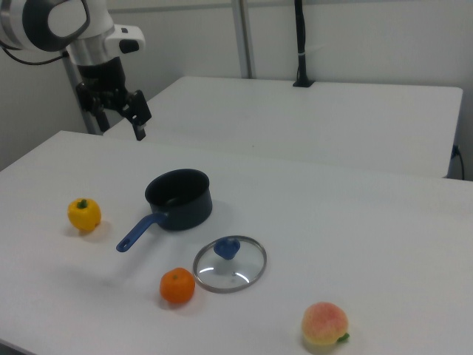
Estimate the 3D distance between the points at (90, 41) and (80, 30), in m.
0.044
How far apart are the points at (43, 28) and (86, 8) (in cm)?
8.6
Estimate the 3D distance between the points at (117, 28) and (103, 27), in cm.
4.4
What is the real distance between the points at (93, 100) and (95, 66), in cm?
11.7
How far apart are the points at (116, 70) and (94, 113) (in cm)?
12.9
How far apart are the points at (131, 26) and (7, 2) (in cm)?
21.7
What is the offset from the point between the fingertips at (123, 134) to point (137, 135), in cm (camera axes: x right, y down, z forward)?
3.8, 0.6, -3.6
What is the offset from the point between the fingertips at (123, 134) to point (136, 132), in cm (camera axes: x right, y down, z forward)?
3.6, 0.1, -4.1
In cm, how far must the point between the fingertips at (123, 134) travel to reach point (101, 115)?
5.6
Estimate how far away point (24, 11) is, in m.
0.614
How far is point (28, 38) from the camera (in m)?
0.632
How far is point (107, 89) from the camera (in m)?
0.793
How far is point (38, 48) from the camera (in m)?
0.648
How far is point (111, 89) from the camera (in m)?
0.797
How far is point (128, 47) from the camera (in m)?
0.766
